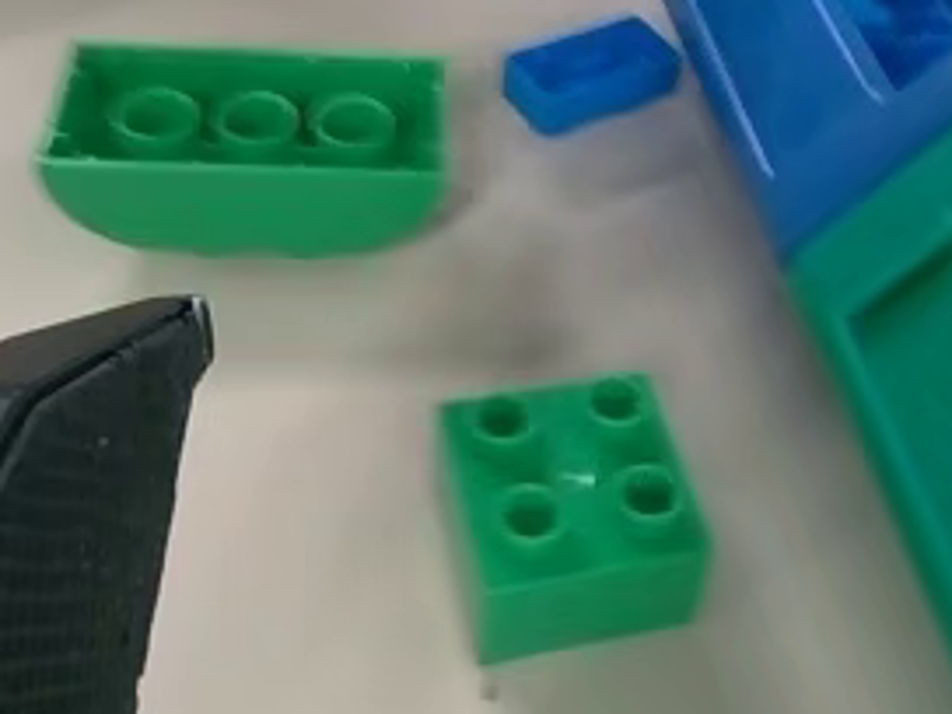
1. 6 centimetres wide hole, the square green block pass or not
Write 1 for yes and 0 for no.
1
